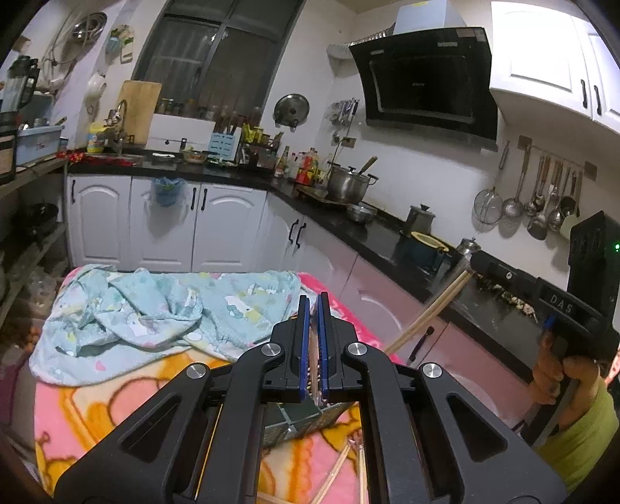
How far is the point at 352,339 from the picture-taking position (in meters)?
0.088

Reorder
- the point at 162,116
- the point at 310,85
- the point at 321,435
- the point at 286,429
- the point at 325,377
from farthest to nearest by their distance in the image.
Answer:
the point at 310,85, the point at 162,116, the point at 321,435, the point at 286,429, the point at 325,377

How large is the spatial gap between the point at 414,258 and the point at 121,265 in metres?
1.552

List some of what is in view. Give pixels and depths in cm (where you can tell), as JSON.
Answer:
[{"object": "black counter", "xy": [388, 233]}, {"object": "crumpled light-blue cloth", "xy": [155, 310], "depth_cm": 39.0}]

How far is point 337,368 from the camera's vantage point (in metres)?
0.072

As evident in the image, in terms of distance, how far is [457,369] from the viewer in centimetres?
48.1

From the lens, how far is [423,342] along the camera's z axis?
571mm

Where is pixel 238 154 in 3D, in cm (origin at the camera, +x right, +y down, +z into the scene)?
(-55.5, -72.2, 170.5)

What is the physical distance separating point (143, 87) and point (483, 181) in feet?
7.114

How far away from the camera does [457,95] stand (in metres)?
0.787

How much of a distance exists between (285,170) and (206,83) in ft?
3.320

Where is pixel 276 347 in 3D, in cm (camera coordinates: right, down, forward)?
(-1.2, 3.6, 7.9)

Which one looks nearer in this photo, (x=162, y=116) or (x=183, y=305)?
(x=183, y=305)

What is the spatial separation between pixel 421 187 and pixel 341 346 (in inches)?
51.58

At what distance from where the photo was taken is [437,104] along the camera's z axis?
0.917 meters

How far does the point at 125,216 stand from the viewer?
1.030 meters

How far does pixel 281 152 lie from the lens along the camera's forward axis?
1.844 metres

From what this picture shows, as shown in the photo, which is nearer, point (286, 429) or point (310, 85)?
point (286, 429)
